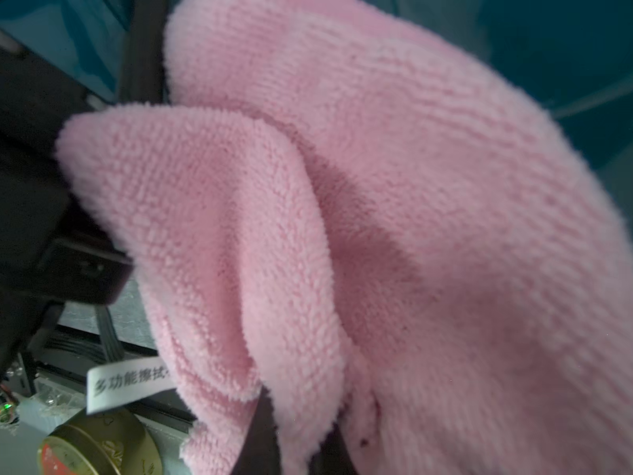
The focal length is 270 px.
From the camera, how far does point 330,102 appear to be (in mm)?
63

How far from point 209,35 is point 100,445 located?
273 mm

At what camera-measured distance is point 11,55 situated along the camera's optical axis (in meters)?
0.056

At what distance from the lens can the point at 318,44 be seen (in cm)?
6.1

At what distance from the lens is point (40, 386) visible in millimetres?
263

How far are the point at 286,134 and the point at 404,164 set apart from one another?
0.098 feet

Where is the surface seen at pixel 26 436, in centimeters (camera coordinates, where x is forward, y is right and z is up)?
(30.3, -36.7, -23.4)

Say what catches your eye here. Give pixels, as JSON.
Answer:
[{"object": "pink cloth", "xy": [374, 205]}]

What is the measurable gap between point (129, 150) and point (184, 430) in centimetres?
23.6

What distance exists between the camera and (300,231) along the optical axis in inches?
2.52

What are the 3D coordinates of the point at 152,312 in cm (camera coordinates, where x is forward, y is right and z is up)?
(7.8, -5.1, -2.2)

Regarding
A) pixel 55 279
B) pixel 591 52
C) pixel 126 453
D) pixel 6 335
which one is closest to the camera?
pixel 55 279

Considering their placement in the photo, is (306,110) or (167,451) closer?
(306,110)

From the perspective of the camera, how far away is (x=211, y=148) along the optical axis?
0.062 m

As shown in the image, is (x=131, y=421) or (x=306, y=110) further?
(x=131, y=421)

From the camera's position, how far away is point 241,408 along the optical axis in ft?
0.270

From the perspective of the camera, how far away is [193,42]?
6.3 cm

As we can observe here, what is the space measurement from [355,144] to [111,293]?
6.9 centimetres
